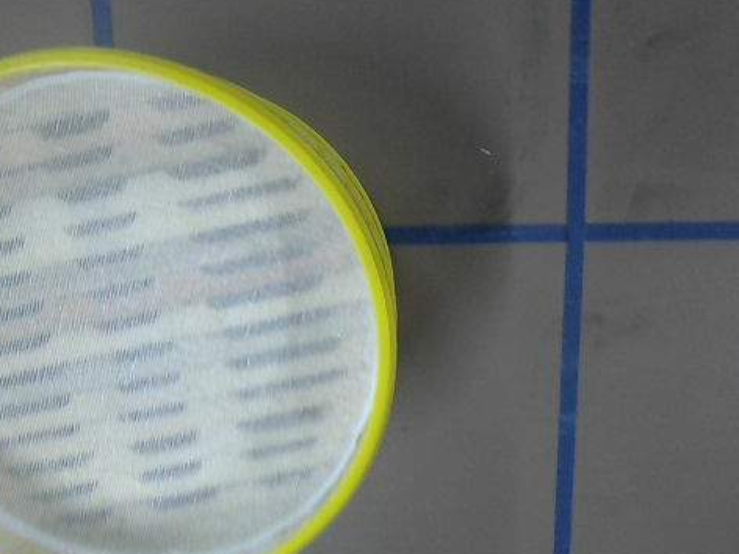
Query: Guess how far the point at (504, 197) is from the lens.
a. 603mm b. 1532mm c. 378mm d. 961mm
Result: c
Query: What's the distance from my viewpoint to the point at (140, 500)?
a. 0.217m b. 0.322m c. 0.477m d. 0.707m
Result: b
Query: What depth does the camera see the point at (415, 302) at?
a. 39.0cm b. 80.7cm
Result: a
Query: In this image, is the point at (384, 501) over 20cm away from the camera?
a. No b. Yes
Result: b
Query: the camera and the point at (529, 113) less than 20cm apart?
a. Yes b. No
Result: b
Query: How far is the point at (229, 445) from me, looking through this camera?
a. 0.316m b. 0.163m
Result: a
